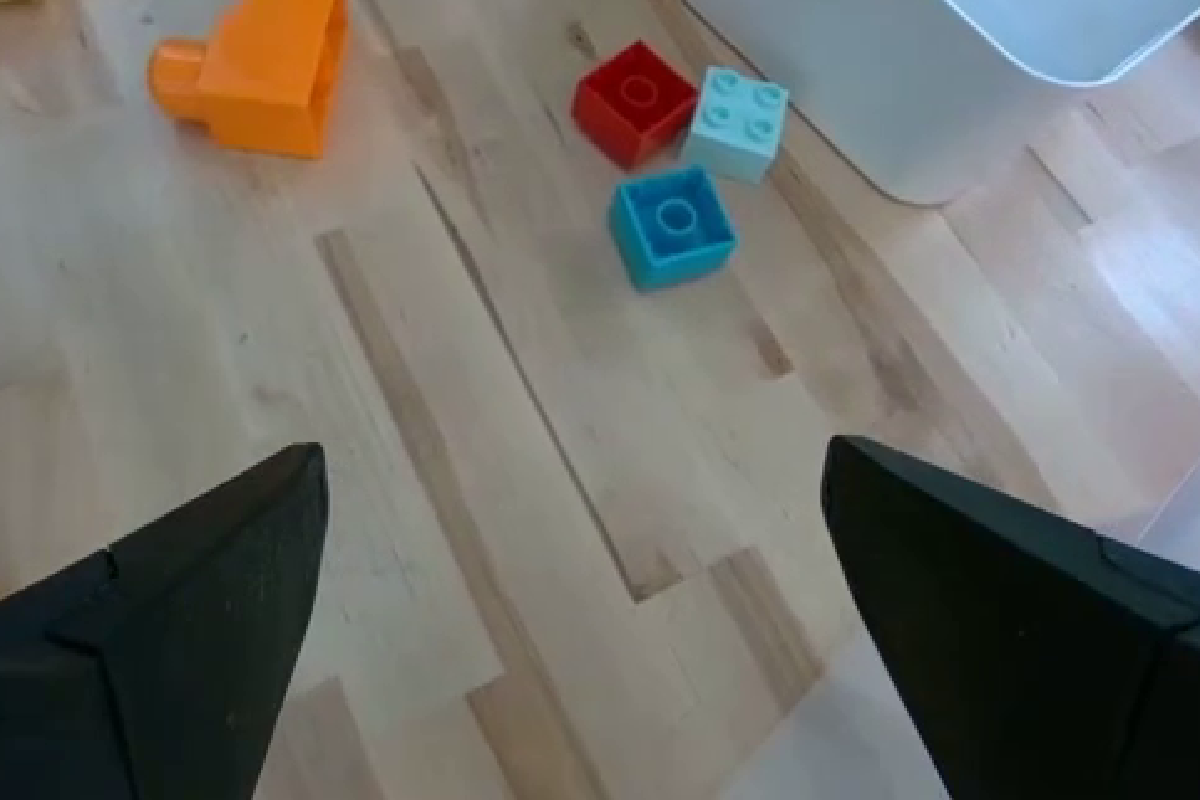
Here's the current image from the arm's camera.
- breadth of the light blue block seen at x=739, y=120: 31 mm
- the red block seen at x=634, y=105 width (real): 37 mm
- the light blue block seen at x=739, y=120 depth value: 289 mm
